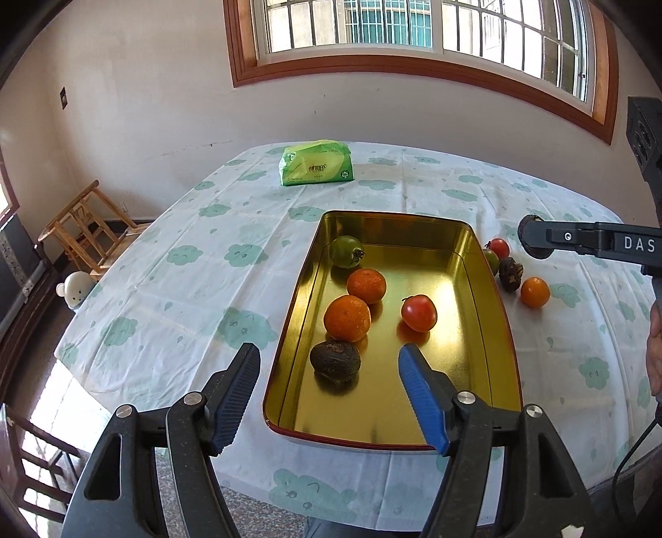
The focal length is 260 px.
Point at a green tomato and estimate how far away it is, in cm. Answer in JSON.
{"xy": [346, 251], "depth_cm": 26.7}
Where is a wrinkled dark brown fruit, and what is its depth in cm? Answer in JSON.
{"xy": [334, 359], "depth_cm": 17.9}
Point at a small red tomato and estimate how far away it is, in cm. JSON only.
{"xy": [497, 245], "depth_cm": 27.3}
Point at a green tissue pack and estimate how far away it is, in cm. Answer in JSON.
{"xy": [322, 161], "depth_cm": 42.6}
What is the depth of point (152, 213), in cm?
138.5
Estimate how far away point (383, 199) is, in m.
0.398
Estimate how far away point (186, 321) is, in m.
0.248
